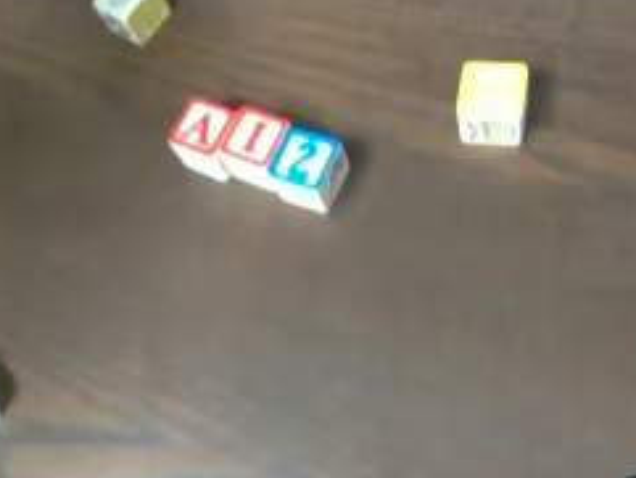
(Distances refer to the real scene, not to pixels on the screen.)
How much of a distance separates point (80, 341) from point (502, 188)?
0.772ft

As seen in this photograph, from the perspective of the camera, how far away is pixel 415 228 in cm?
44.7

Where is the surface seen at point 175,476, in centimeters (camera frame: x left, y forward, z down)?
(7.2, 42.2, 11.9)

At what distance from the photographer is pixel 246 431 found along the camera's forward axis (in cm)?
42.4

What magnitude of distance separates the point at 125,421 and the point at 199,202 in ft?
0.416

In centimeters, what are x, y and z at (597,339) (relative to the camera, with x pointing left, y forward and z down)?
(-12.3, 41.1, 4.5)

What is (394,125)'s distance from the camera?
0.471m

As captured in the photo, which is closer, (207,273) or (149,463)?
(149,463)

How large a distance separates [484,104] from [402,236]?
75mm

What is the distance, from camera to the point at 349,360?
428 mm

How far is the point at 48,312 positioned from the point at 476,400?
23.3 centimetres

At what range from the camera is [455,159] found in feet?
1.497

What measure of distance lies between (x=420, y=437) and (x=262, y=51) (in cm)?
23.8

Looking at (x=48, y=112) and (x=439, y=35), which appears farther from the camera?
(x=48, y=112)

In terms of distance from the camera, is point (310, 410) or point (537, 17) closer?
point (310, 410)

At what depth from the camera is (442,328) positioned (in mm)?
425

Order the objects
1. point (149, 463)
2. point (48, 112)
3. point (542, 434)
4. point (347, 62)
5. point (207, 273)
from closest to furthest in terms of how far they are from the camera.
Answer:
1. point (542, 434)
2. point (149, 463)
3. point (207, 273)
4. point (347, 62)
5. point (48, 112)

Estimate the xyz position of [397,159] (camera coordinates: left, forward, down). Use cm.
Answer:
(-3.9, 46.3, -4.2)

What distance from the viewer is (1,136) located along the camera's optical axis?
0.523 meters

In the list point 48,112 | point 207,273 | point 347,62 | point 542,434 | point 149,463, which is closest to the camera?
point 542,434

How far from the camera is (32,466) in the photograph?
0.439 meters

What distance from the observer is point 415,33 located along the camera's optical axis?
1.606ft

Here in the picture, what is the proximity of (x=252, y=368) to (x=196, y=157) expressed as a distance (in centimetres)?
11.7
